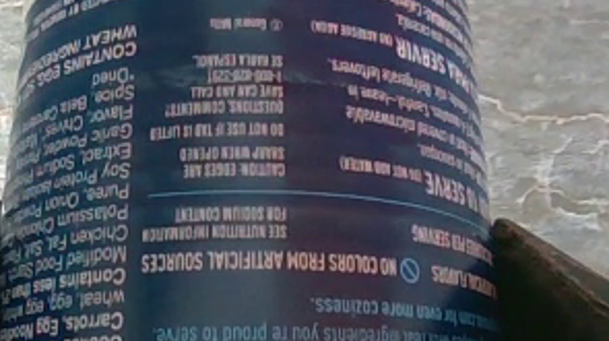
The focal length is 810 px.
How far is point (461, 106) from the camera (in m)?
0.127
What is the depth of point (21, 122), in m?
0.126
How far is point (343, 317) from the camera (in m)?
0.100
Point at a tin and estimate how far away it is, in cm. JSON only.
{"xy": [246, 249], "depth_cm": 10.0}
